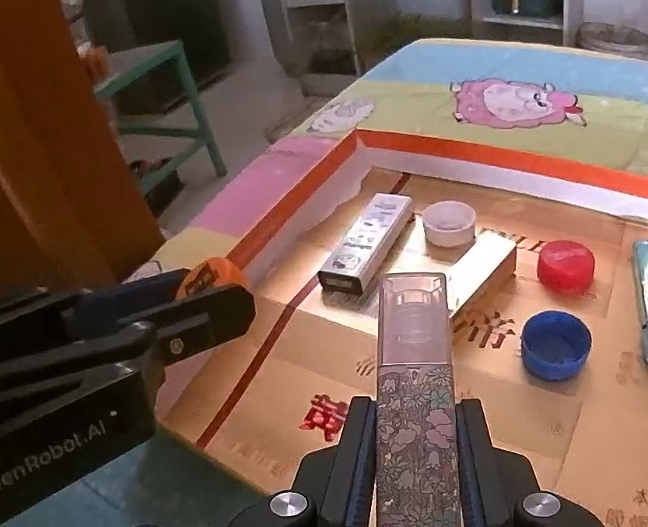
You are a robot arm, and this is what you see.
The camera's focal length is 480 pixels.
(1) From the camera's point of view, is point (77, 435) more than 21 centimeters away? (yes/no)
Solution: No.
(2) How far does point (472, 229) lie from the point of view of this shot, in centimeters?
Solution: About 25.6 centimeters.
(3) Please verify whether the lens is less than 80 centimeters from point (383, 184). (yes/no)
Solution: Yes.
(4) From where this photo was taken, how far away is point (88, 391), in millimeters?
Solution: About 97 millimeters.
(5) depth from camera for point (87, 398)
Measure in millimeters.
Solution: About 96 millimeters.
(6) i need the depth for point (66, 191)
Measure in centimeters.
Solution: About 27.1 centimeters.
